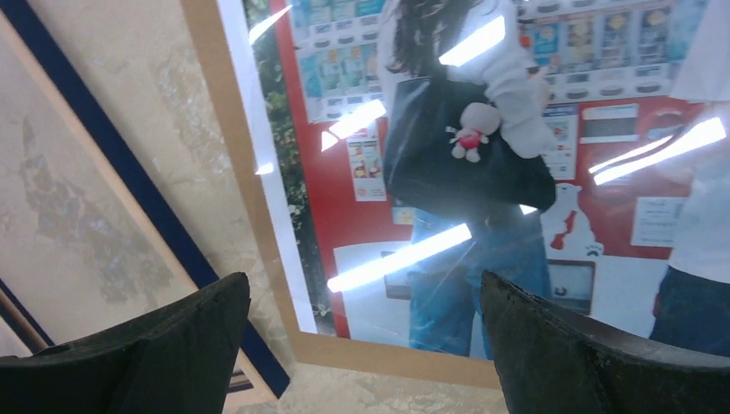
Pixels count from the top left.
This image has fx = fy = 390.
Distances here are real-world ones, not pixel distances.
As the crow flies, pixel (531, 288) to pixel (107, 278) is 14 in.
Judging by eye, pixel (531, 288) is 8 in from the camera.
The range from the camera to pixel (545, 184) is 7 in.
